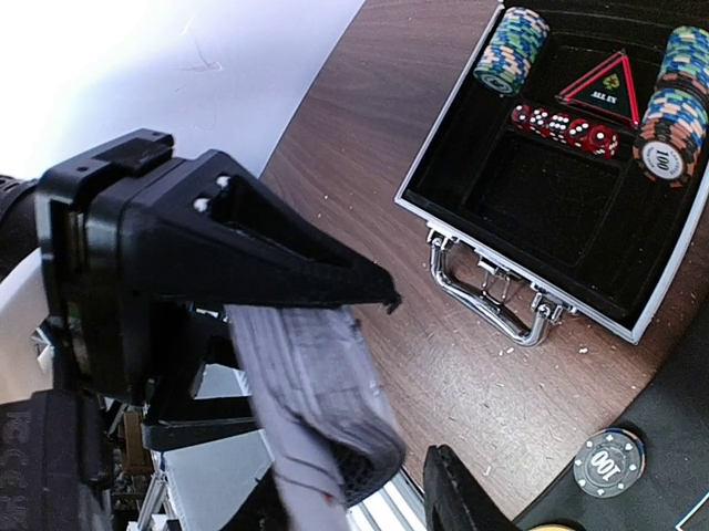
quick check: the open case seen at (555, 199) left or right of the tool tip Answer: Right.
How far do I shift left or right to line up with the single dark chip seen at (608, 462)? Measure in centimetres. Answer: Right by 13.1 centimetres.
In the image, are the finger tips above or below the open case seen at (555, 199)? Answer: Below.
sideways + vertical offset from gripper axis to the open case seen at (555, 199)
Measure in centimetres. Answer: Right by 12.9 centimetres, up by 3.6 centimetres.
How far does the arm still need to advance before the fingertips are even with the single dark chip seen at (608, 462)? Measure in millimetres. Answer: About 34 millimetres.
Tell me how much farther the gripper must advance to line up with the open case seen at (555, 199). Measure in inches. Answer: About 6.4 inches.
